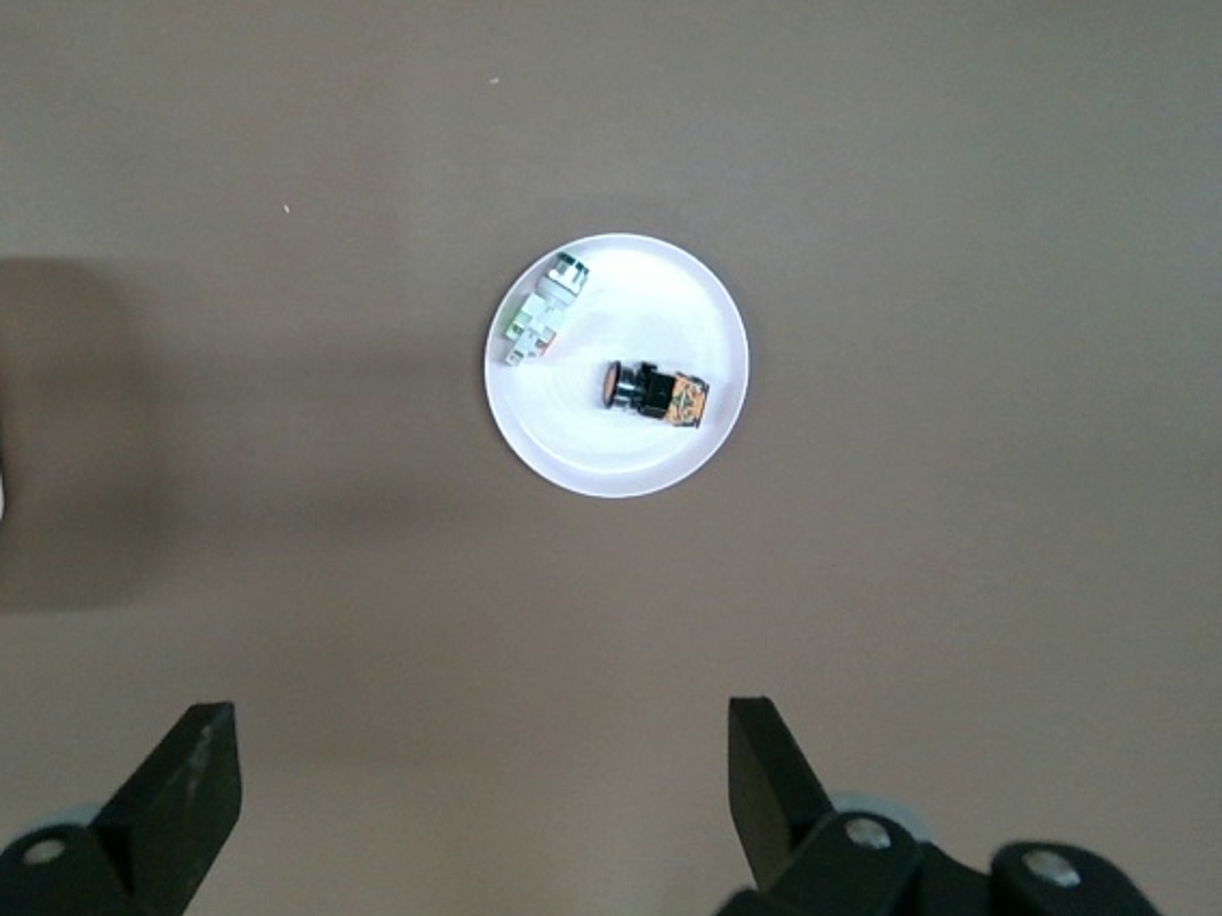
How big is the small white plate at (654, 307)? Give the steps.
Real span ≈ 18.3 cm
Edges: (523, 458), (709, 272)
Span in pixels = √((709 - 523)² + (458 - 272)²) = 263 px
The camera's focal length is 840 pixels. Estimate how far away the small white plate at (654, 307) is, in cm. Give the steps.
Depth = focal length × real span / span in pixels = 840 × 18.3 / 263 = 58.4 cm
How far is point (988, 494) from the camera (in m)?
0.616
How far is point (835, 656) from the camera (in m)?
0.633
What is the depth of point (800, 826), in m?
0.112
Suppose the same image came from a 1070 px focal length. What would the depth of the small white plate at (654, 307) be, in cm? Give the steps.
Depth = focal length × real span / span in pixels = 1070 × 18.3 / 263 = 74.5 cm
